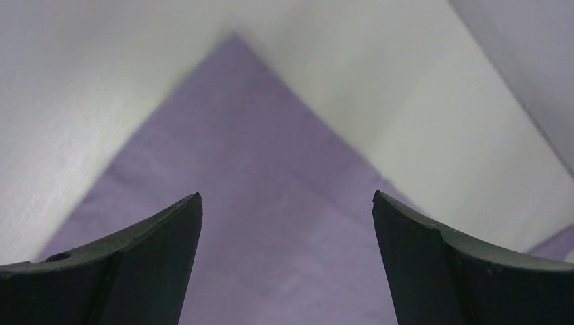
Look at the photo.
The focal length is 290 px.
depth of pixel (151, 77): 0.203 metres
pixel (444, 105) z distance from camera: 0.296 metres
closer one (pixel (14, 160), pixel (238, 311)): pixel (14, 160)
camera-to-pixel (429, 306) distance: 0.089 metres
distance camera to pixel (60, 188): 0.199 metres
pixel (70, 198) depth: 0.202 metres
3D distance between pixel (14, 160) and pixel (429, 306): 0.246 metres
